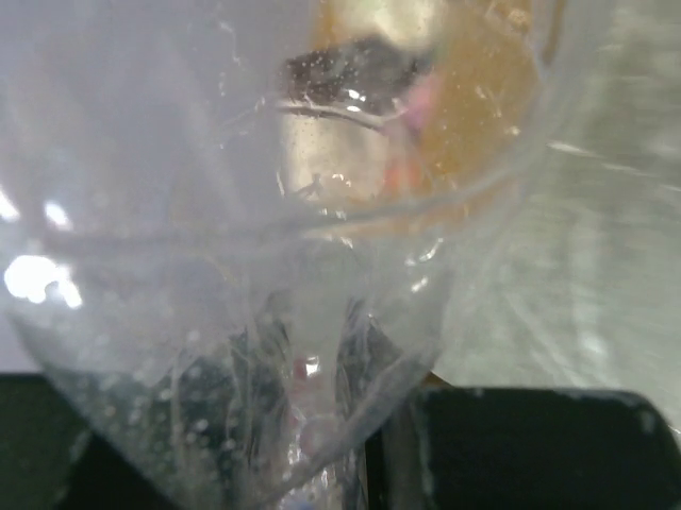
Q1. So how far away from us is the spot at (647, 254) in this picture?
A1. 10.1 inches

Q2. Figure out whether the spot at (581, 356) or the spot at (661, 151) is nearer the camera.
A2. the spot at (661, 151)

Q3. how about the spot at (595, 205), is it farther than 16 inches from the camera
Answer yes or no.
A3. no

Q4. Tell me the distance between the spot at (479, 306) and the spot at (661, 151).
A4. 7.0 inches

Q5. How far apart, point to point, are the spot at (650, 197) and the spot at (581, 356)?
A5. 4.5 inches

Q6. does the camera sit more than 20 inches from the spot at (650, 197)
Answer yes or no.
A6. no

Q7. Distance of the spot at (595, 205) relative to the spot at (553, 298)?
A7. 2.9 inches

